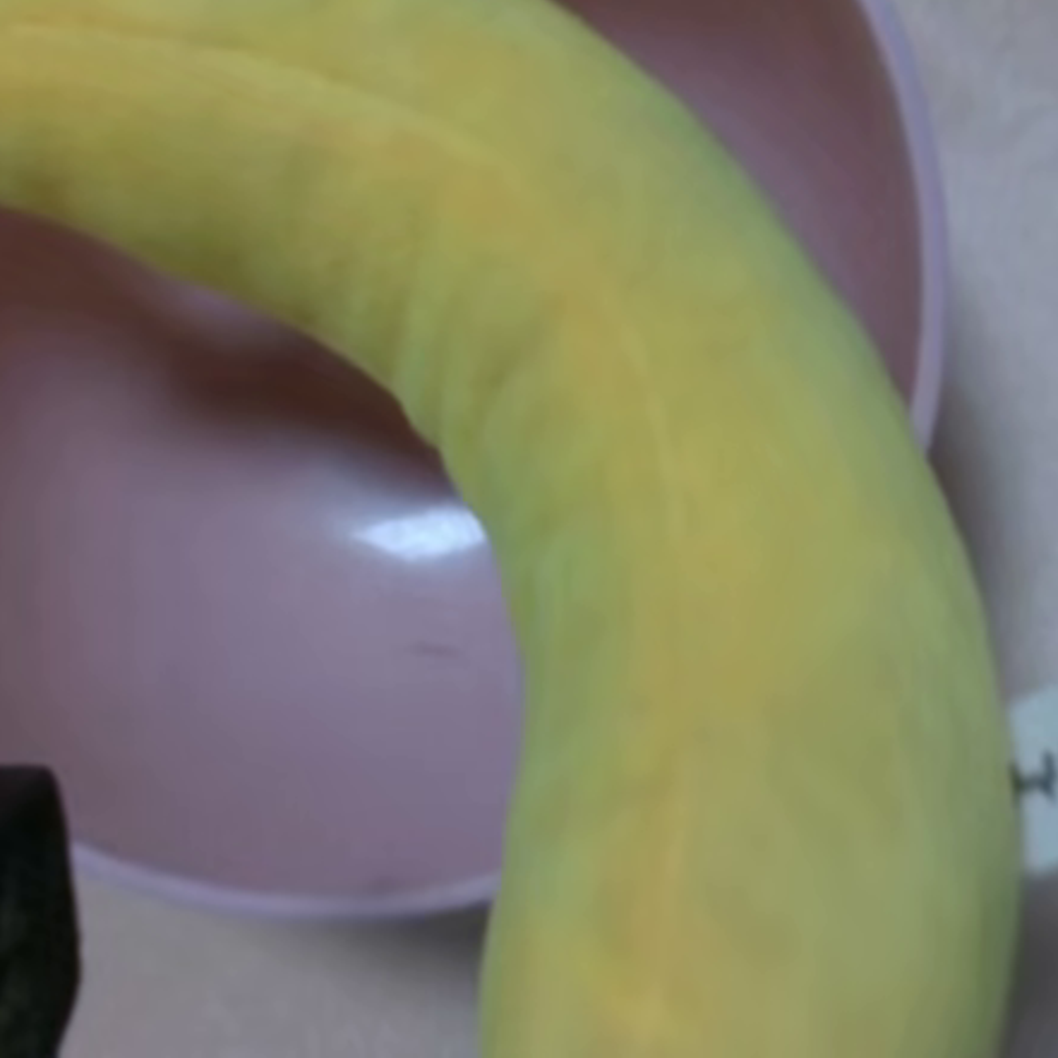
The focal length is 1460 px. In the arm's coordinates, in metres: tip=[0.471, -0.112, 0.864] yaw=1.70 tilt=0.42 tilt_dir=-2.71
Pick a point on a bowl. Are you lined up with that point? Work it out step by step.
Bowl: at (137, 548)
Where the gripper would land: (613, 847)
Offset right in the image ≈ -0.082 m
Offset up in the image ≈ 0.021 m
Image right, in the arm's axes = (cos(yaw), sin(yaw)) = (cos(1.70), sin(1.70)) = (-0.129, 0.992)
Image up, in the arm's axes = (-sin(yaw), cos(yaw)) = (-0.992, -0.129)
Move = offset right × image right + offset up × image up = -0.082 × (-0.129, 0.992) + 0.021 × (-0.992, -0.129) = (-0.010, -0.084) m
New position = tip + move = (0.471, -0.112) + (-0.010, -0.084) = (0.461, -0.196) m
Distance to move = √((-0.010)² + (-0.084)²) = 0.085 m
Lined up (within 0.02 m)? 0.085 ≥ 0.02, so no
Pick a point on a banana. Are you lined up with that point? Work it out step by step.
Banana: at (308, 111)
Where the gripper would land: (613, 847)
Offset right in the image ≈ -0.035 m
Offset up in the image ≈ 0.070 m
Image right, in the arm's axes = (cos(yaw), sin(yaw)) = (cos(1.70), sin(1.70)) = (-0.129, 0.992)
Image up, in the arm's axes = (-sin(yaw), cos(yaw)) = (-0.992, -0.129)
Move = offset right × image right + offset up × image up = -0.035 × (-0.129, 0.992) + 0.070 × (-0.992, -0.129) = (-0.065, -0.044) m
New position = tip + move = (0.471, -0.112) + (-0.065, -0.044) = (0.406, -0.156) m
Distance to move = √((-0.065)² + (-0.044)²) = 0.078 m
Lined up (within 0.02 m)? 0.078 ≥ 0.02, so no
